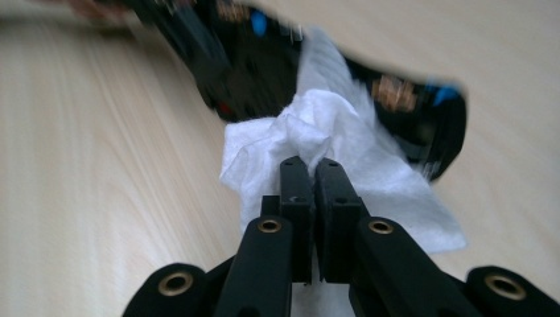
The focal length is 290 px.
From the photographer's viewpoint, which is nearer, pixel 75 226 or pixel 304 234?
pixel 304 234

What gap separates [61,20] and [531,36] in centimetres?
43.1

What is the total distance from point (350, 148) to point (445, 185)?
0.094 m

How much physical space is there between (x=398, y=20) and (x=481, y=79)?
0.327 ft

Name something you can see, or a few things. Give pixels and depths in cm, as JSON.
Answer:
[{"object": "crumpled white wipe", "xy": [344, 139], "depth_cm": 10.5}]

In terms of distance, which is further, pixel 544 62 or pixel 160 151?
pixel 544 62

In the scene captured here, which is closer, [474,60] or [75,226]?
[75,226]

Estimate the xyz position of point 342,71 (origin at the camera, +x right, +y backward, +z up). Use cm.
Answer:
(2.5, -11.2, 3.4)

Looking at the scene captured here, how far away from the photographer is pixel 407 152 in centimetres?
10.4

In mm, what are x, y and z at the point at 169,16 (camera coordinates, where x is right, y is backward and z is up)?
(-53, -138, 69)

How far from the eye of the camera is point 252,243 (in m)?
0.062

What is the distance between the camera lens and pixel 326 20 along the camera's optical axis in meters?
0.271

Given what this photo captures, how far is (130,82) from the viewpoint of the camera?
0.670ft

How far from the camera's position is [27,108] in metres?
0.184

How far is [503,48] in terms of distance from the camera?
10.08 inches

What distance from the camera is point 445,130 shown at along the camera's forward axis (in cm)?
9.6

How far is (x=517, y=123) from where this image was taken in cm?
19.7

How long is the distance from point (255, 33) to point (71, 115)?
13.4 cm
